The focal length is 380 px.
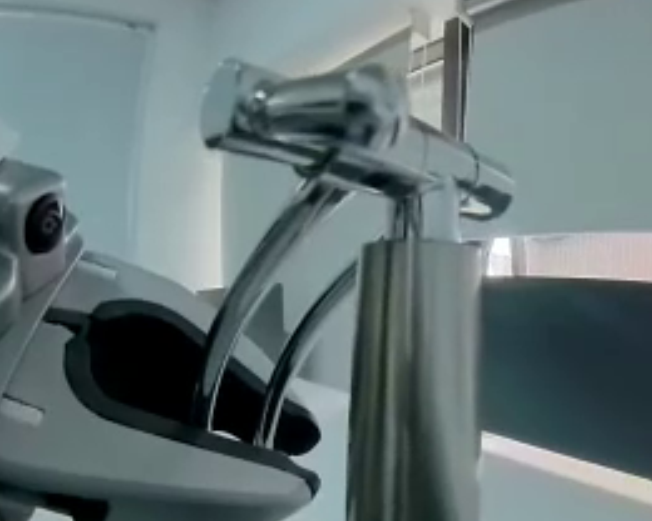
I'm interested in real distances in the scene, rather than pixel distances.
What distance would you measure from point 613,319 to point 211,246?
1.856 metres

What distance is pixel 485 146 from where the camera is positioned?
812 mm

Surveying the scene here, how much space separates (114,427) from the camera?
0.094 meters

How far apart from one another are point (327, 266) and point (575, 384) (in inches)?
33.08

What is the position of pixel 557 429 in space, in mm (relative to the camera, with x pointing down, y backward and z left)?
(203, -389, -295)

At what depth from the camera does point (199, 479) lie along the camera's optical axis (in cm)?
9.6

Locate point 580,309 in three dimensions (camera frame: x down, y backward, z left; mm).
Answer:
(42, -395, -304)

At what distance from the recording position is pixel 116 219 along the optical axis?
1790 mm

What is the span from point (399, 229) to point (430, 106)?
1.063m

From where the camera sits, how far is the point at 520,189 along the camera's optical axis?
28.66 inches

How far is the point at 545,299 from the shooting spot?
436mm

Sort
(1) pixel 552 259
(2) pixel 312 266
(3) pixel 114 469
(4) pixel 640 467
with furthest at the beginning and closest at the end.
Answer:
(2) pixel 312 266 > (1) pixel 552 259 > (4) pixel 640 467 > (3) pixel 114 469

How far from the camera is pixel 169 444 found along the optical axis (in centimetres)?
10.0

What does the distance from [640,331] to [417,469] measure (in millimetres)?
425

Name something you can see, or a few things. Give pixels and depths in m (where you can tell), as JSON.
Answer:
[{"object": "crossbar hinge", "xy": [357, 128]}, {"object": "thick polished upright post", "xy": [415, 512], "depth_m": 0.058}]

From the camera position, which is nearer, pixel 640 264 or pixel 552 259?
pixel 640 264

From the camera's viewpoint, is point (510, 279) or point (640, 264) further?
point (640, 264)

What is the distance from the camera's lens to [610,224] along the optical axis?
0.566 metres
